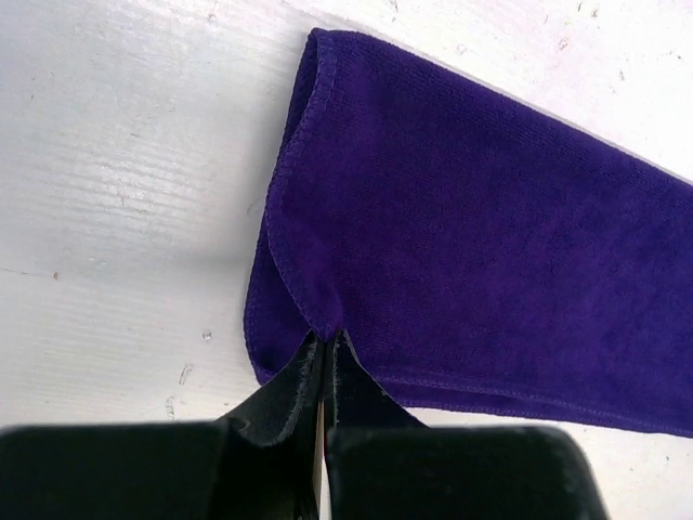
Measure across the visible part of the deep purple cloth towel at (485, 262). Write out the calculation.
Physical size ≈ 15.1 cm
Opposite edges: (462, 410), (512, 101)
Apparent size = √((512 − 462)² + (410 − 101)²) = 313 px
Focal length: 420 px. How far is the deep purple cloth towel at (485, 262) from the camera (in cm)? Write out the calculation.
Depth = focal length × physical size ÷ apparent size = 420 × 15.1 ÷ 313 = 20.3 cm
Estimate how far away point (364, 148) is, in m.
0.158
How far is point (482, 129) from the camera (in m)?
0.169
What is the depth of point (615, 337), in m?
0.240
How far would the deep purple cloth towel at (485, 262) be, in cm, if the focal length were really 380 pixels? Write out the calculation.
Depth = focal length × physical size ÷ apparent size = 380 × 15.1 ÷ 313 = 18.3 cm
